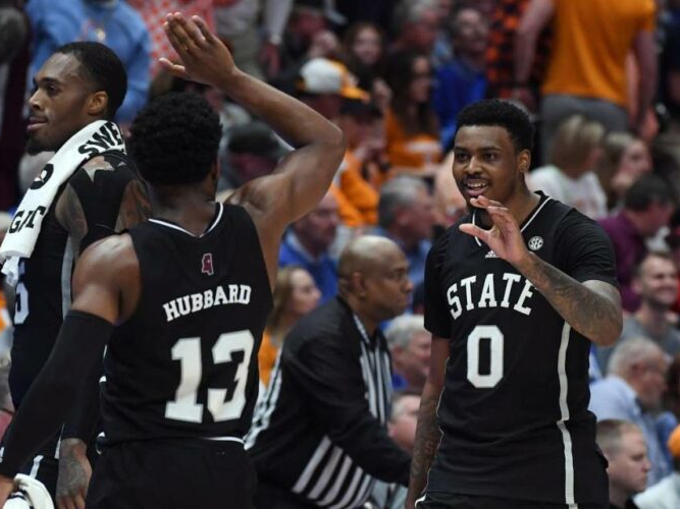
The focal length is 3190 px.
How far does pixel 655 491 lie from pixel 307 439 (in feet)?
10.5

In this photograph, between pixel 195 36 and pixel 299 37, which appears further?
pixel 299 37

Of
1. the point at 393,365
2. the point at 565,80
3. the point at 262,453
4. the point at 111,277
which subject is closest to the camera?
the point at 111,277

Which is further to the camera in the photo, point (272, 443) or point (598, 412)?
point (598, 412)

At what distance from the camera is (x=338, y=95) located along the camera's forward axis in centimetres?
2170

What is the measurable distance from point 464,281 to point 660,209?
12.3 meters

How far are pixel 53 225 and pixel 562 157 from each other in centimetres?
1270

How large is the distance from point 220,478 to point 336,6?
1919 cm

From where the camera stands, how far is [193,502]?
354 inches

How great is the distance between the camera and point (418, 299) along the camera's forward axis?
18828 millimetres

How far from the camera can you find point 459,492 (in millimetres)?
9859

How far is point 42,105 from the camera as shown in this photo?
10.3 metres

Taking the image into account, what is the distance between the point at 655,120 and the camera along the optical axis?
86.1ft

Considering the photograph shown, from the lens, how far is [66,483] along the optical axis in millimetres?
9195

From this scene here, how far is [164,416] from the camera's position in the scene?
8.95 meters

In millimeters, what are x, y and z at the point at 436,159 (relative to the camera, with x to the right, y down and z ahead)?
(751, -739, 24719)

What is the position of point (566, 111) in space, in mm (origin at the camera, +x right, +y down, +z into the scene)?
(1712, -1083, 24110)

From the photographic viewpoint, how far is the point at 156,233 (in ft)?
29.1

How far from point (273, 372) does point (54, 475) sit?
383 cm

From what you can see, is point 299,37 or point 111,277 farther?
point 299,37

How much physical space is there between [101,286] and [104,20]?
35.1 ft

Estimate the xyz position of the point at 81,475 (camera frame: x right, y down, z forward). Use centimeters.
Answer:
(-75, 64, 921)

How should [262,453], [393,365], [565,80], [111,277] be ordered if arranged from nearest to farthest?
[111,277] → [262,453] → [393,365] → [565,80]
